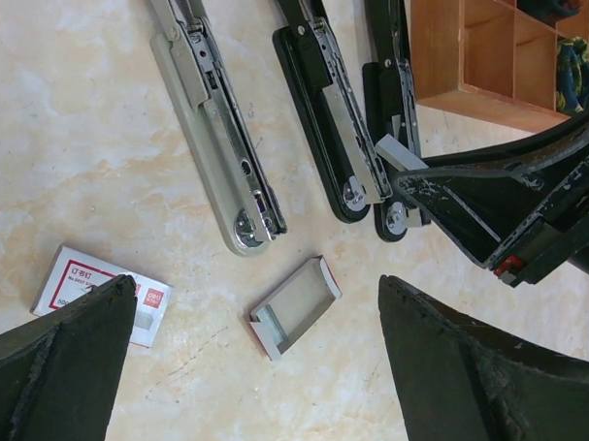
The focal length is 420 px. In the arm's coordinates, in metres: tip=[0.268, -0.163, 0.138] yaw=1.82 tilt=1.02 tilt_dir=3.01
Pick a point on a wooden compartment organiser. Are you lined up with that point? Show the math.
Wooden compartment organiser: at (484, 47)
Spot straight below the gripper: (150, 271)
Offset right in the image ≈ 0.326 m
Offset up in the image ≈ 0.213 m
Image right, in the arm's axes = (cos(yaw), sin(yaw)) = (cos(1.82), sin(1.82)) = (-0.247, 0.969)
Image up, in the arm's axes = (-sin(yaw), cos(yaw)) = (-0.969, -0.247)
Move = offset right × image right + offset up × image up = 0.326 × (-0.247, 0.969) + 0.213 × (-0.969, -0.247) = (-0.287, 0.263) m
New position = tip + move = (0.268, -0.163) + (-0.287, 0.263) = (-0.019, 0.100) m
Distance to move = √((-0.287)² + 0.263²) = 0.389 m
Lined up (within 0.02 m)? 0.389 ≥ 0.02, so no
